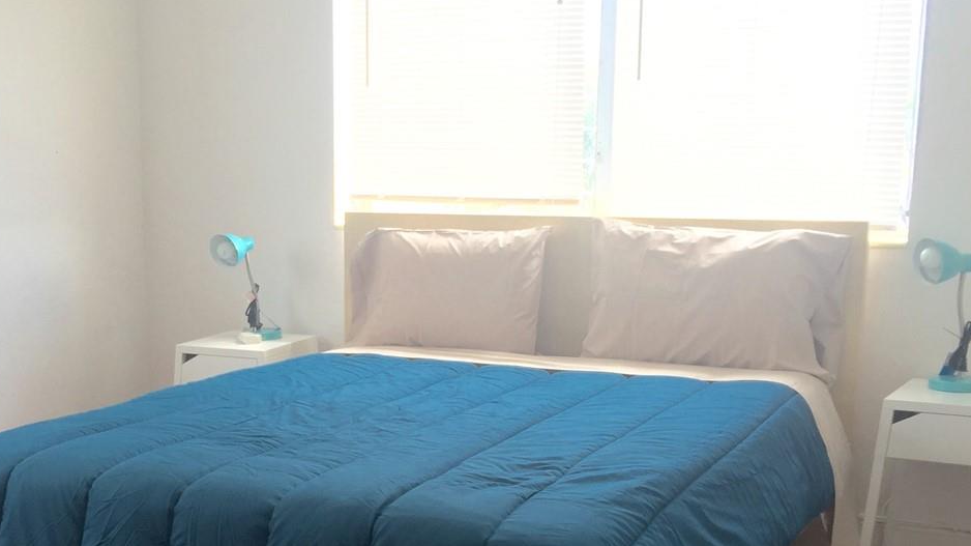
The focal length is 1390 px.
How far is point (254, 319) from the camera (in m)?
4.882
